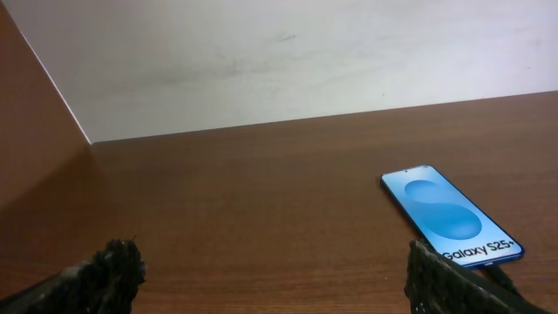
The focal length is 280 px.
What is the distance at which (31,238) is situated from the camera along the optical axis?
40.4 centimetres

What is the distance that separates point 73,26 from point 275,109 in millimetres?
444

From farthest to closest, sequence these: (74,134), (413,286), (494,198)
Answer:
(74,134) > (494,198) > (413,286)

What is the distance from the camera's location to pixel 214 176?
476 millimetres

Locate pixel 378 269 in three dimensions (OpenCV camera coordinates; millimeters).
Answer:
(97, 110, 277)

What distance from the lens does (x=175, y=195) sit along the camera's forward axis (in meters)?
0.441

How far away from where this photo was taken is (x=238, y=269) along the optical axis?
303mm

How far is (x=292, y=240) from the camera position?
12.87 inches

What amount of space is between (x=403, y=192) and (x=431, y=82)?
0.321 metres

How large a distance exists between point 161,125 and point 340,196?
0.478m

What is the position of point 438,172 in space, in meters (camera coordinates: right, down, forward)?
(0.211, 0.020, 0.375)

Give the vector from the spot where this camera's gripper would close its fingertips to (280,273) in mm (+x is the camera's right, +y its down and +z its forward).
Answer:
(2, 85, 195)

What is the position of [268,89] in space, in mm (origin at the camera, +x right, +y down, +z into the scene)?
(-24, -144, 600)

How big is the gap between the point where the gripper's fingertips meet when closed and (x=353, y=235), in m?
0.245

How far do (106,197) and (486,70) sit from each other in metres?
0.732

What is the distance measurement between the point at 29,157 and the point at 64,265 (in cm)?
33.9

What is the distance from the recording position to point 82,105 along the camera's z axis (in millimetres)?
659

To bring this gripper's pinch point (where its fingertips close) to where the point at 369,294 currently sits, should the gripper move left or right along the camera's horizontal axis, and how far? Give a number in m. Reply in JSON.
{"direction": "right", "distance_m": 0.082}

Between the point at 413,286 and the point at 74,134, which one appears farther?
the point at 74,134

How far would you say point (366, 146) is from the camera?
0.480m

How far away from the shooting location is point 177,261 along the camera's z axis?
12.80 inches

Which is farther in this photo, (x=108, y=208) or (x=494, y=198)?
(x=108, y=208)

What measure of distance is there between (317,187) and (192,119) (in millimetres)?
381

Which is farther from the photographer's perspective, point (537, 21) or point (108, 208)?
point (537, 21)

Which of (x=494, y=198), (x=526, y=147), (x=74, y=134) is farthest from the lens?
(x=74, y=134)

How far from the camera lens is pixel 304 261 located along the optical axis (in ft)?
0.980

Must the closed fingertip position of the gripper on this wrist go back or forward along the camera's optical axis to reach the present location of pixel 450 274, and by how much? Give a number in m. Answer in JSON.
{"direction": "back", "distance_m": 0.020}
